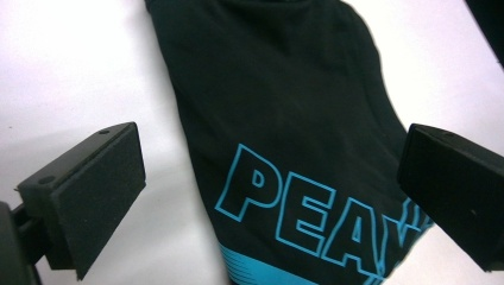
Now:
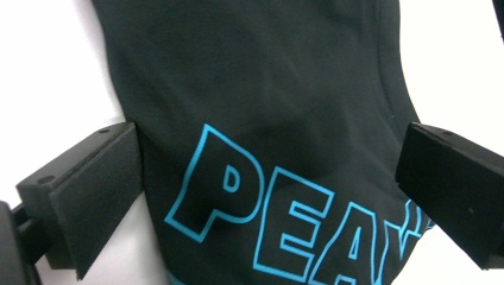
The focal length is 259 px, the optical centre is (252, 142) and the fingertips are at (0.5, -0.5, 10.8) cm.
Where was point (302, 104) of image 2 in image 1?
[306, 128]
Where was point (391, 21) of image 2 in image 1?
[371, 65]
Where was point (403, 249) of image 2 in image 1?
[403, 239]
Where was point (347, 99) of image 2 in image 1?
[342, 122]
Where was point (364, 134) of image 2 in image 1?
[359, 149]
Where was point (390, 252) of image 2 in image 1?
[390, 240]
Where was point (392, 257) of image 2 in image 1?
[393, 244]
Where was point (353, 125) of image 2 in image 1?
[349, 142]
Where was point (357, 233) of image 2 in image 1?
[357, 221]
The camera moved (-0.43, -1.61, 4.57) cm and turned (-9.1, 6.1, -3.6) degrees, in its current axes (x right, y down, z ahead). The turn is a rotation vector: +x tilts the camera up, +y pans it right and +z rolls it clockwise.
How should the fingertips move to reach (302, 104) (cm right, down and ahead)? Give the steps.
In image 1: (306, 128)
Lens distortion: small
Without the rotation = (306, 128) rotated by (9.1, -6.1, 3.6) degrees = (281, 89)
Shift in x = 281 - 302 = -21 px
Pixels from centre = 281 - 252 = 29 px
Depth = (focal length · move right - pixels from centre · move ahead) / shift = (259 · (-0.43) - 29 · 4.57) / (-21) = (-111.37 - 132.53) / (-21) = -243.9 / (-21) = 11.6 cm
Right of the camera = (x - centre x) · depth / focal length = (302 - 252) · 11.6 / 259 = 2.2 cm
Down from the camera = (y - centre y) · depth / focal length = (104 - 142) · 11.6 / 259 = -1.7 cm
Offset = (right, down, depth) - fingertips = (2.2, -1.7, 11.6) - (0.5, -0.5, 10.8) = (1.7, -1.2, 0.8) cm
Is that point where the fingertips would close? maybe
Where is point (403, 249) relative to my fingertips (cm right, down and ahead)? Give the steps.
In image 1: (403, 239)
Lens distortion: small
Without the rotation = (403, 239) rotated by (9.1, -6.1, 3.6) degrees = (358, 198)
Shift in y = 198 - 249 = -51 px
Pixels from centre = 198 - 142 = 56 px
Depth = (focal length · move down - pixels from centre · move ahead) / shift = (259 · (-1.61) - 56 · 4.57) / (-51) = (-416.99 - 255.92) / (-51) = -672.91 / (-51) = 13.2 cm
Right of the camera = (x - centre x) · depth / focal length = (403 - 252) · 13.2 / 259 = 7.7 cm
Down from the camera = (y - centre y) · depth / focal length = (249 - 142) · 13.2 / 259 = 5.5 cm
Offset = (right, down, depth) - fingertips = (7.7, 5.5, 13.2) - (0.5, -0.5, 10.8) = (7.2, 6.0, 2.4) cm
Is that point where the fingertips would close? no
